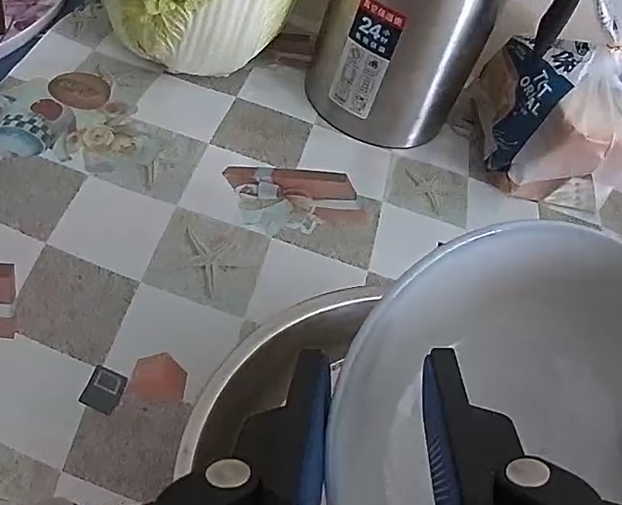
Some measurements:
Comparing the steel basin at 247,372 and the tabletop at 52,252, the more distant object is the tabletop.
The spot at pixel 532,402 is at a depth of 15.3 cm.
The distance from the spot at pixel 532,402 to the steel basin at 247,372 is 13.7 cm.
The camera depth at the spot at pixel 174,327 is 32.1 cm.
The estimated distance from the spot at pixel 174,327 to the tabletop at 52,252 is 9.2 cm.
The range from the camera to the spot at pixel 387,63 is 38.8 cm.
In this image, the depth of the spot at pixel 549,191 is roughly 43.9 cm.
The z-distance from the camera to the spot at pixel 224,408 is 24.2 cm.
